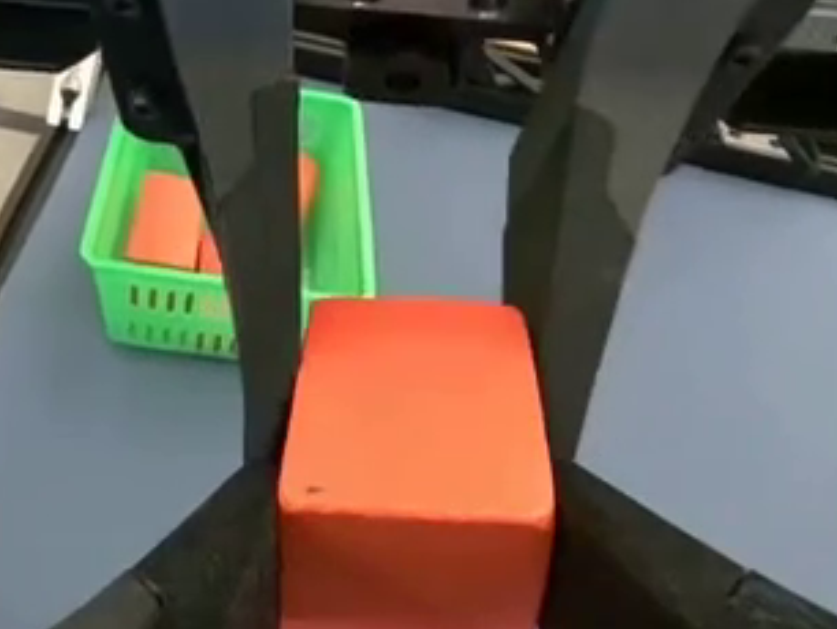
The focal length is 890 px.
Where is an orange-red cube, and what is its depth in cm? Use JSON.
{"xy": [417, 455], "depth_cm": 9.3}
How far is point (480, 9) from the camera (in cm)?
13.6
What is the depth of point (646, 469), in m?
0.380
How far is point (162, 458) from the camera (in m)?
0.332
